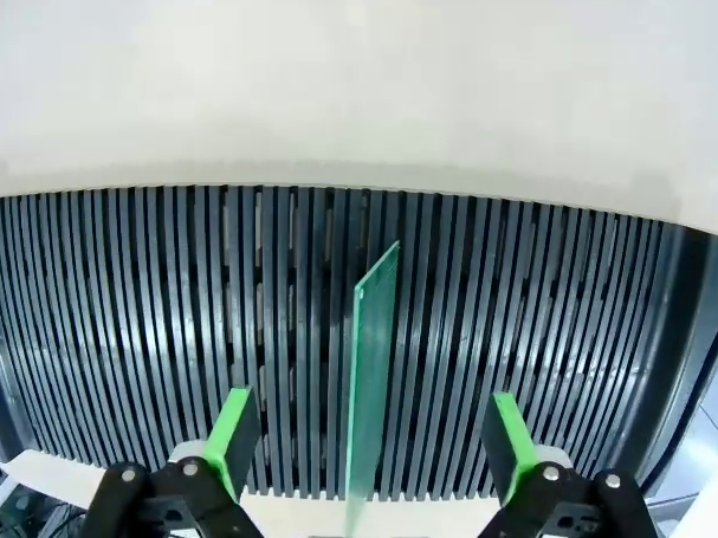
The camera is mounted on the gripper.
measured distance the black rack near (163, 295) to the point at (239, 102) - 10.2 cm
nearest pick (the point at (648, 524), the black rack near (163, 295)) - the point at (648, 524)
viewer distance to the point at (513, 382) - 20.6 cm
sensor-to-point at (239, 102) distance - 19.1 cm
